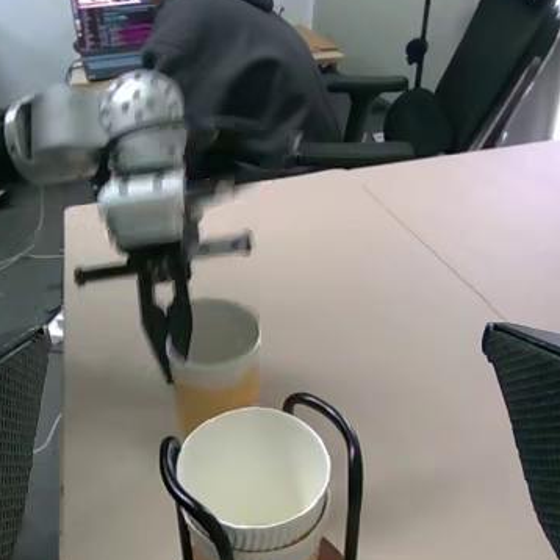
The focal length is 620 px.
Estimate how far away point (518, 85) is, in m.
1.071
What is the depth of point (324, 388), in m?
0.474
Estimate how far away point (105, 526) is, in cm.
38.5
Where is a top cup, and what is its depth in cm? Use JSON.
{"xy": [257, 466], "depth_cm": 28.8}
